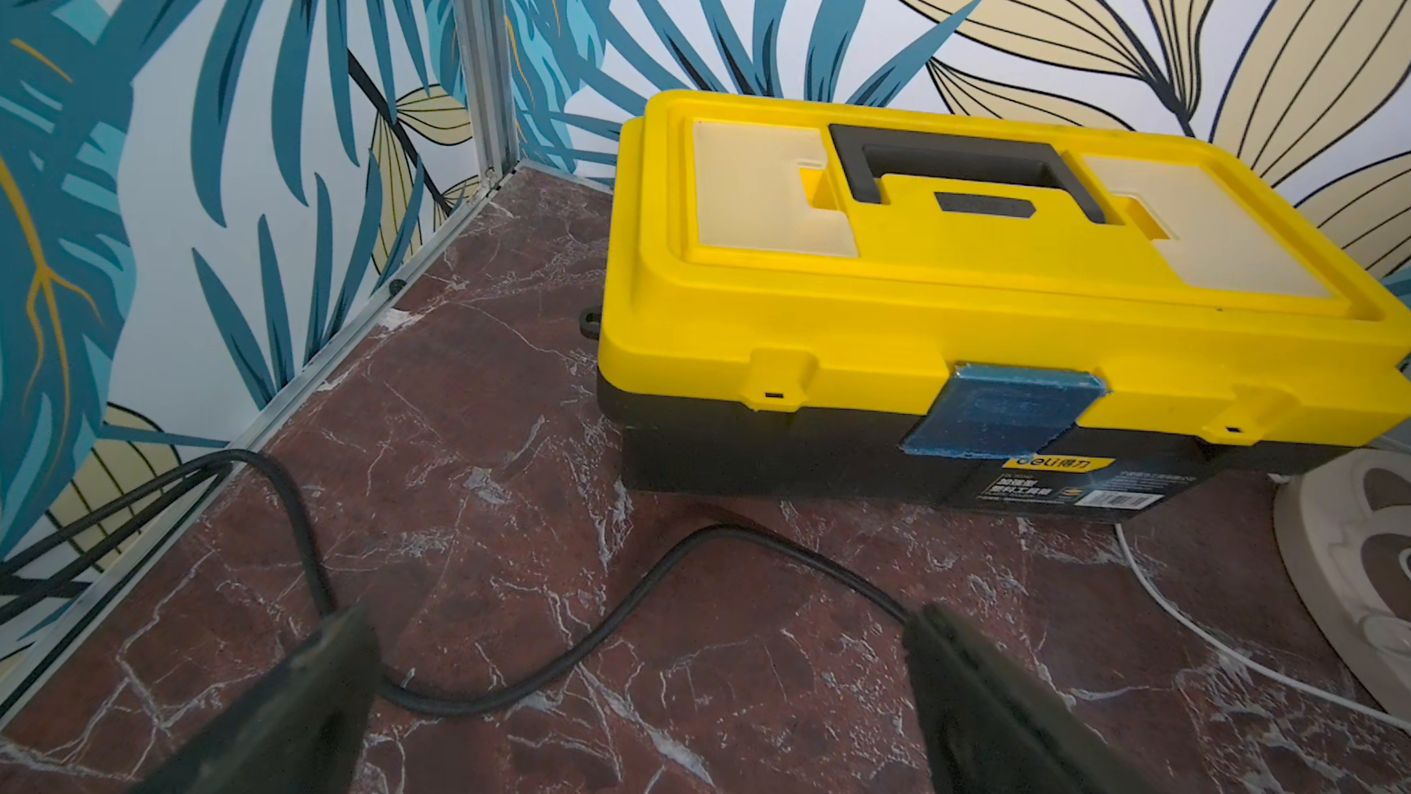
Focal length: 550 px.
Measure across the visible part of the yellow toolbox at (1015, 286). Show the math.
Physical size ≈ 20.4 cm
Opposite edges: (998, 510), (1028, 123)
Size in pixels = sqrt((1028 - 998)^2 + (510 - 123)^2) = 388 px
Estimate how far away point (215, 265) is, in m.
0.337
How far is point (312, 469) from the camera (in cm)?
33.2
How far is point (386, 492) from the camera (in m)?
0.326
